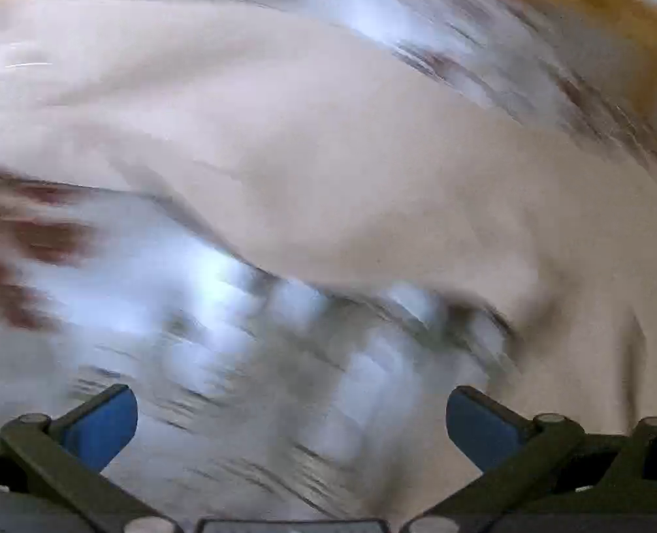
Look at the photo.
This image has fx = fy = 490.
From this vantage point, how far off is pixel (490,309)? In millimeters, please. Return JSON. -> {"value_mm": 276}
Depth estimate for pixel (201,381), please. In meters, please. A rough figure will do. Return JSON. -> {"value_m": 0.20}
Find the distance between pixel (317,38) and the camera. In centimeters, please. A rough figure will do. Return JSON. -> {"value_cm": 30}
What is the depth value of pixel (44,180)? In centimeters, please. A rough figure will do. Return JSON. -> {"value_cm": 19}
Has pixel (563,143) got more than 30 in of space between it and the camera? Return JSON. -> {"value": false}
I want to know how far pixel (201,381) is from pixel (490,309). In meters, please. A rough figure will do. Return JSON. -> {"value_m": 0.17}
